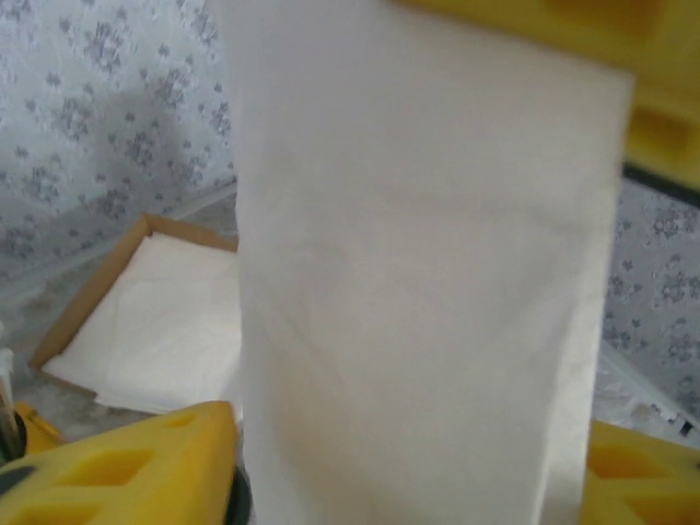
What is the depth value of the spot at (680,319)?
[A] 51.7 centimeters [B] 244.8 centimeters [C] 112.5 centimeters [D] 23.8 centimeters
A
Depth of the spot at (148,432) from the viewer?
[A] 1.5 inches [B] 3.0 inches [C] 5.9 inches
B
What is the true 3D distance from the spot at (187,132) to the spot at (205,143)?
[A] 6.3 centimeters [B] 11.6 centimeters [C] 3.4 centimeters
C
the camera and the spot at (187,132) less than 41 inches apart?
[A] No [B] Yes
B
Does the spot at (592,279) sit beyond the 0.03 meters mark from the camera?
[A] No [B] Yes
B
